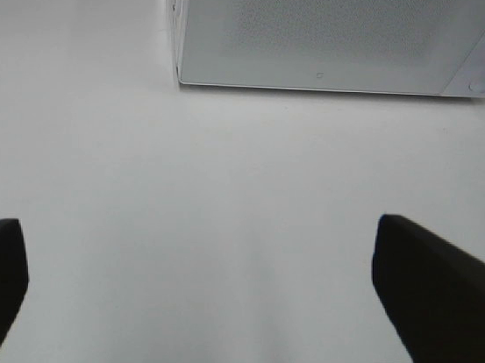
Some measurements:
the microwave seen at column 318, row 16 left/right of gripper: Right.
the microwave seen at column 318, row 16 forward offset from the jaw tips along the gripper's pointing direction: 39.1 cm.
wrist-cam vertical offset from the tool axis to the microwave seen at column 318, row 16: 2.6 cm up.
